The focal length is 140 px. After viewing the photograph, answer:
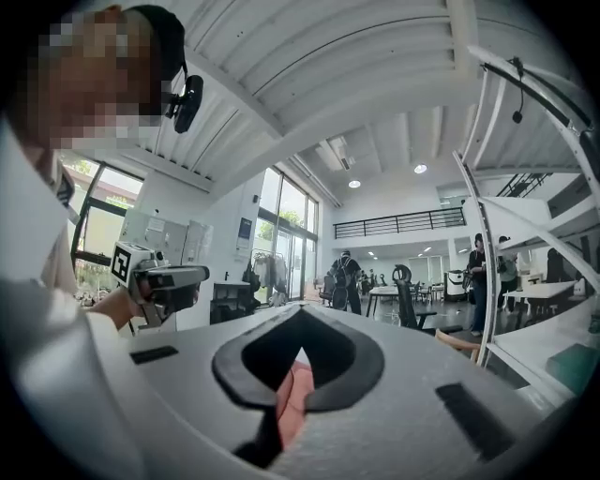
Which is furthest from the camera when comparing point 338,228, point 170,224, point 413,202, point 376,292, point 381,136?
point 338,228

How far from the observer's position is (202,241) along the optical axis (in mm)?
1961

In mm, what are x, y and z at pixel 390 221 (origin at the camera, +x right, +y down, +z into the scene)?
(3879, -643, 5540)

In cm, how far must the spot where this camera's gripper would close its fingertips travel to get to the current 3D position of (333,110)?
147.4

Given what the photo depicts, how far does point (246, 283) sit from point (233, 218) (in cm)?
140.1

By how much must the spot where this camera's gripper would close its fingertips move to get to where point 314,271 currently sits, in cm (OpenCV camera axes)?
(58.8, 147.1, 593.3)

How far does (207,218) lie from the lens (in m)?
2.439

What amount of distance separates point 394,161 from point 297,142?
229.29 inches

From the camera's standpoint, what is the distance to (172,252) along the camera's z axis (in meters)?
1.543

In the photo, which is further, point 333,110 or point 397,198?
point 397,198

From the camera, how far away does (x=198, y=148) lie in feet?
5.139

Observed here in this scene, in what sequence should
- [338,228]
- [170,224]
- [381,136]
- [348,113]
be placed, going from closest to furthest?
[348,113] < [170,224] < [381,136] < [338,228]

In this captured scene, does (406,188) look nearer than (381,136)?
No

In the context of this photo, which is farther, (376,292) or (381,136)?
(381,136)

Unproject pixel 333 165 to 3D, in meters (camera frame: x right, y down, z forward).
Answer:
(1.227, -2.721, 5.012)

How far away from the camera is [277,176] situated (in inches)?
181.11

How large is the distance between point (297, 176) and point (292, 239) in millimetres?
2350

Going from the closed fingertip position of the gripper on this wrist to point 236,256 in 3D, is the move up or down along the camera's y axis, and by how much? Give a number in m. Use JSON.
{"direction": "down", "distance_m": 0.380}

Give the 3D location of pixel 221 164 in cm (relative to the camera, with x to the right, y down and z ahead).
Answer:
(-127.7, -115.8, 195.6)

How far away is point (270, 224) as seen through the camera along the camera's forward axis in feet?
14.029

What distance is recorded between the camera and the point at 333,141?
3939 mm

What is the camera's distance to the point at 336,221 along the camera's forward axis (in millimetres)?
7023

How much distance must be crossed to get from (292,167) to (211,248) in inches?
148.33

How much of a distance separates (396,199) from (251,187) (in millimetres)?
5855

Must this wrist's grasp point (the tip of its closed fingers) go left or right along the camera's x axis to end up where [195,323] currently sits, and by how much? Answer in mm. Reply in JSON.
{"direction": "left", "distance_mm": 1616}

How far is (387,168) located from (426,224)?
2.931 meters

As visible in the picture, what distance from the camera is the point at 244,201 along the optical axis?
3124 mm
